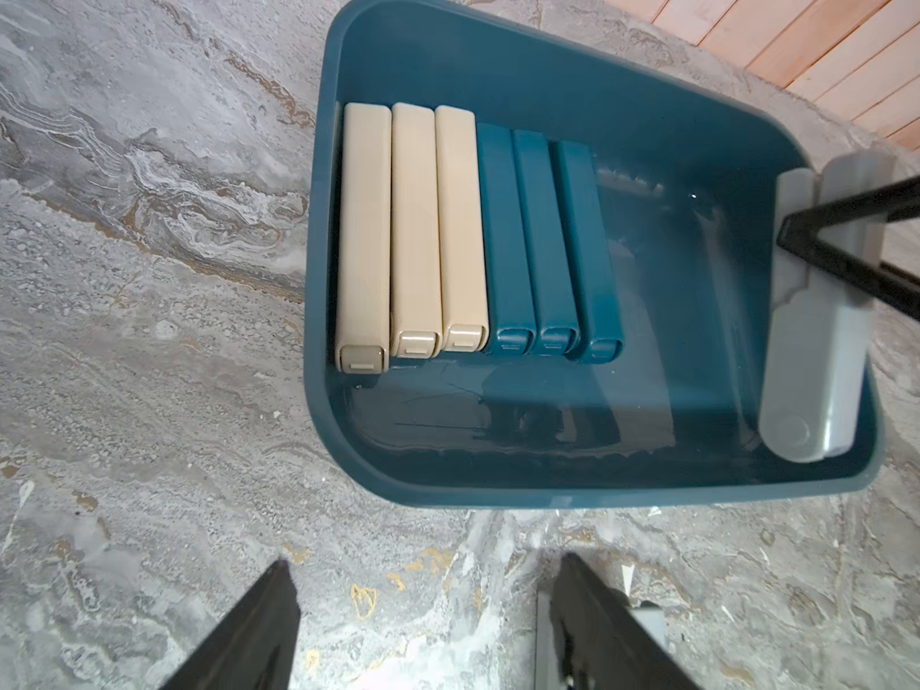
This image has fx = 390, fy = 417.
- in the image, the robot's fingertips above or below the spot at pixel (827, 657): Above.
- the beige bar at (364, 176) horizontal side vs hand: Left.
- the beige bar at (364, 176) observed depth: 20.7 centimeters.
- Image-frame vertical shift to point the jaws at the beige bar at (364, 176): Up.
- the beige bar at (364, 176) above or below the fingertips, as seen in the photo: Above.
